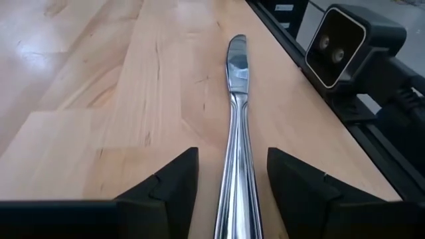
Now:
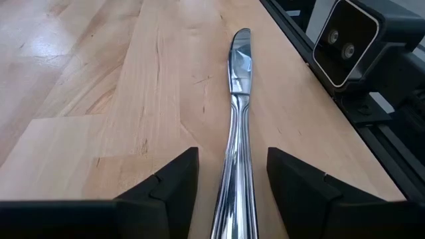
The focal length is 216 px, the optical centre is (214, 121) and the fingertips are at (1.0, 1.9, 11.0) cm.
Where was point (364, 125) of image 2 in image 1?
[354, 124]
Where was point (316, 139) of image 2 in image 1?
[310, 137]
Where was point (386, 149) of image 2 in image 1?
[375, 146]
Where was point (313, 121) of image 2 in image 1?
[308, 121]
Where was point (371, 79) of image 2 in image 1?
[359, 81]
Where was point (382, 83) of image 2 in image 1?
[369, 84]
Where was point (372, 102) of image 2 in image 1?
[359, 103]
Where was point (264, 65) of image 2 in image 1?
[260, 68]
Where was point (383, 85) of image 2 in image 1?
[370, 86]
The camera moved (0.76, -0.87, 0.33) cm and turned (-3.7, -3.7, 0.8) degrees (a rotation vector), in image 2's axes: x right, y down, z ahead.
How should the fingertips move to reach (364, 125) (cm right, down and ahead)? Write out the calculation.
In image 1: (354, 124)
Lens distortion: small
Corrected for the turn = (354, 124) rotated by (3.7, 3.7, -0.8) degrees = (375, 108)
Parallax in y = 108 − 125 = -17 px
Pixels from centre = 108 − 121 = -13 px
Depth = (focal length × move down − pixels from centre × move ahead) / parallax = (216 × (-0.87) − (-13) × 0.33) / (-17) = (-187.92 − (-4.29)) / (-17) = -183.63 / (-17) = 10.8 cm
Right of the camera = (x − centre x) × depth / focal length = (364 − 214) × 10.8 / 216 = 7.5 cm
Down from the camera = (y − centre y) × depth / focal length = (125 − 121) × 10.8 / 216 = 0.2 cm
Offset = (right, down, depth) − fingertips = (7.5, 0.2, 10.8) − (1.0, 1.9, 11.0) = (6.5, -1.7, -0.2) cm
Between the fingers? no
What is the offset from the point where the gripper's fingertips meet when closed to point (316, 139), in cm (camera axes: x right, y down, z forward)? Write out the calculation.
In image 1: (310, 137)
Lens distortion: small
Corrected for the turn = (310, 137) rotated by (3.7, 3.7, -0.8) degrees = (327, 122)
Parallax in y = 122 − 139 = -17 px
Pixels from centre = 122 − 121 = 1 px
Depth = (focal length × move down − pixels from centre × move ahead) / parallax = (216 × (-0.87) − 1 × 0.33) / (-17) = (-187.92 − 0.33) / (-17) = -188.25 / (-17) = 11.1 cm
Right of the camera = (x − centre x) × depth / focal length = (316 − 214) × 11.1 / 216 = 5.2 cm
Down from the camera = (y − centre y) × depth / focal length = (139 − 121) × 11.1 / 216 = 0.9 cm
Offset = (right, down, depth) − fingertips = (5.2, 0.9, 11.1) − (1.0, 1.9, 11.0) = (4.2, -1.0, 0.1) cm
Between the fingers? maybe
